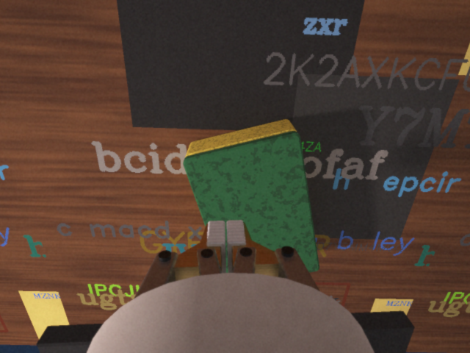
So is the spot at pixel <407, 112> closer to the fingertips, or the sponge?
sponge
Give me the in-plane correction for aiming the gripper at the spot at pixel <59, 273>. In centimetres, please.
13.4 left and 8.7 down
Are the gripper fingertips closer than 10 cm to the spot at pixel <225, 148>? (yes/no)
Yes
